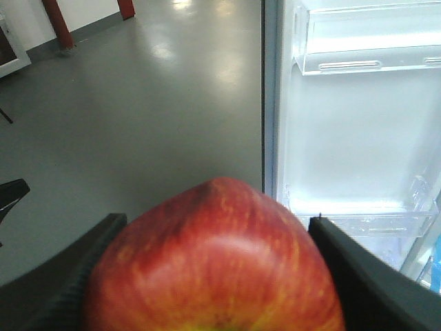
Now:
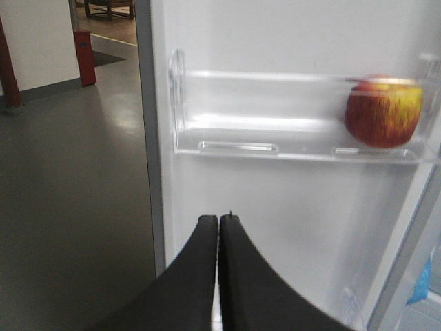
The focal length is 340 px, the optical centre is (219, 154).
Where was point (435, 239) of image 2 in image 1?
out of view
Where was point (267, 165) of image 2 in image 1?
[360, 80]
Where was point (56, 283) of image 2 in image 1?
[145, 198]
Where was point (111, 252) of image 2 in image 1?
[184, 172]
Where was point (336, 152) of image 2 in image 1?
[426, 63]
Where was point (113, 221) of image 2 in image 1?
[180, 146]
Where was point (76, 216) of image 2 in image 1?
[148, 144]
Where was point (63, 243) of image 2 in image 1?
[143, 166]
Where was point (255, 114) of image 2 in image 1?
[356, 38]
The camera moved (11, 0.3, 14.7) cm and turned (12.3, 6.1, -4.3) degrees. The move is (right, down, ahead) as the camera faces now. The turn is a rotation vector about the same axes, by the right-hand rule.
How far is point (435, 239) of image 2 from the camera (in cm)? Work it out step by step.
In image 1: out of view, so can't triangulate
Depth ≈ 47.3 cm
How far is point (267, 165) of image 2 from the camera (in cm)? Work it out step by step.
In image 1: (360, 80)
Lens distortion: small
With the camera's turn undone = (360, 80) rotated by (-12.3, -6.1, 4.3) degrees = (319, 164)
Shift in x = 319 - 267 = 52 px
Pixels from centre = 319 - 219 = 100 px
Depth = (focal length · move right - pixels from centre · move ahead) / shift = (340 · 11 - 100 · 14.7) / 52 = (3740 - 1470) / 52 = 2270 / 52 = 43.7 cm
